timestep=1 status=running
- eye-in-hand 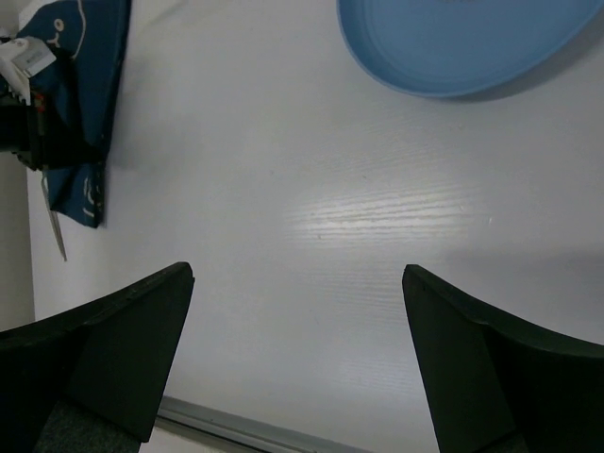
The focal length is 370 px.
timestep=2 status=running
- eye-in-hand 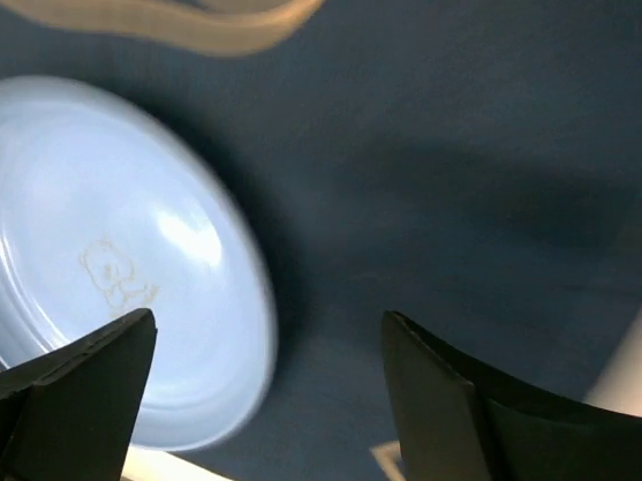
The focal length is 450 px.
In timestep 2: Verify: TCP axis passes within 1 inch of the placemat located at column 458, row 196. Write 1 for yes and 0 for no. 0
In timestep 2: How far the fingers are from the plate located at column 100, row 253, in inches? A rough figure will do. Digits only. 6
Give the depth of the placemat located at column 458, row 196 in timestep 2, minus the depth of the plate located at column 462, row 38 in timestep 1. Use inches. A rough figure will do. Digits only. -4
